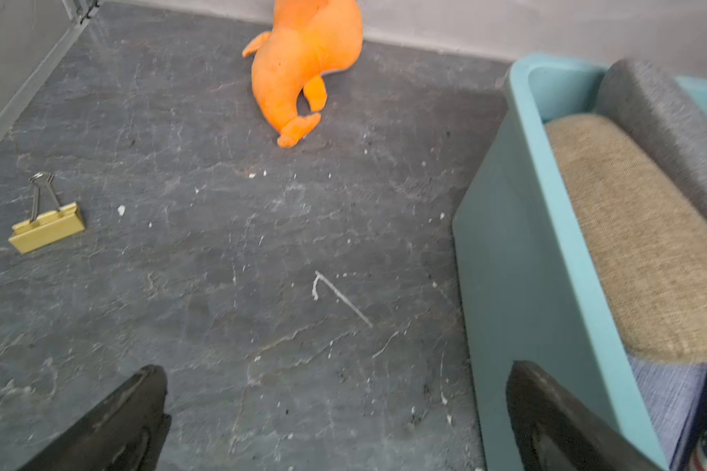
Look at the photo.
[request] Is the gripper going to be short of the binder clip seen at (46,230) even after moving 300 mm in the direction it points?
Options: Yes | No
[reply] No
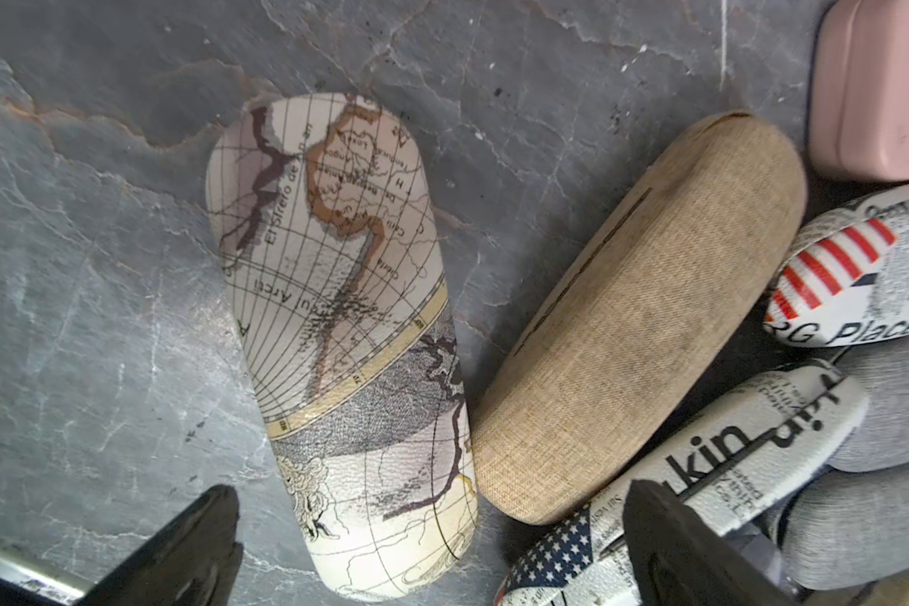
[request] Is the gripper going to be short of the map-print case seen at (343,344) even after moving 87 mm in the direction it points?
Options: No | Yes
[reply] No
